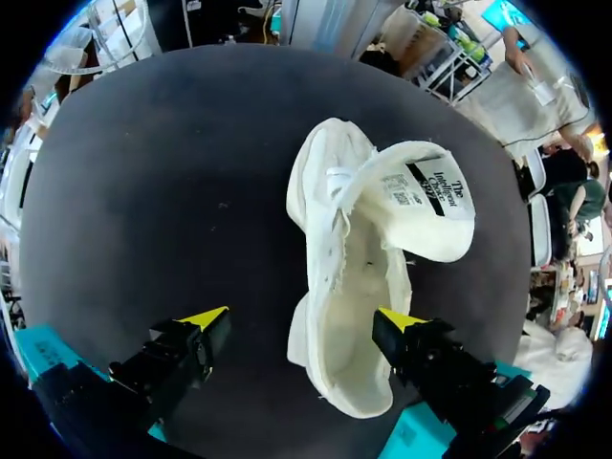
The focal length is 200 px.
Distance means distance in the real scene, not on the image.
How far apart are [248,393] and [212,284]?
14.8 centimetres

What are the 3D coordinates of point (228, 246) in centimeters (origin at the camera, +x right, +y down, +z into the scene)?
(-8.3, 1.3, 21.0)

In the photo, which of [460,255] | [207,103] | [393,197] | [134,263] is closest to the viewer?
[460,255]

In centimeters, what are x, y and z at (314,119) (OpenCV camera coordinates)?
(1.4, -16.0, 24.9)

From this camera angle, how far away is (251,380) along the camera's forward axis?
0.193 metres

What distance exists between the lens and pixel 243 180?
0.726ft

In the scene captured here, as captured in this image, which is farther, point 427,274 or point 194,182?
point 427,274

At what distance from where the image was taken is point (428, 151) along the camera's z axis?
0.223 ft

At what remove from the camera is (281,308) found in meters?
0.211

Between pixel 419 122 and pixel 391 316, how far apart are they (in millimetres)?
360

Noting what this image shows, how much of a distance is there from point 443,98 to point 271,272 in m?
2.266

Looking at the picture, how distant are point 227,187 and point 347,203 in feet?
0.526

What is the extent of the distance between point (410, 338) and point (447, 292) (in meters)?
0.262

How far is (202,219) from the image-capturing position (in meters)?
0.208

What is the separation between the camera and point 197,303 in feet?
0.642

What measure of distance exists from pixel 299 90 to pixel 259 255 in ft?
0.819

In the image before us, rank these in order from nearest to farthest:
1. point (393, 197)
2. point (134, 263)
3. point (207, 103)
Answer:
point (393, 197) < point (134, 263) < point (207, 103)

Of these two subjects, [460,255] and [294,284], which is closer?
[460,255]

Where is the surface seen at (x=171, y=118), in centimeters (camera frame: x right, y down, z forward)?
(-19.5, -17.1, 21.3)

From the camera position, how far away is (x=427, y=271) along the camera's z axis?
24.7cm

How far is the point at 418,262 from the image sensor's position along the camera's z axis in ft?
0.807

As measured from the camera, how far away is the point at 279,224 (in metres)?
0.222
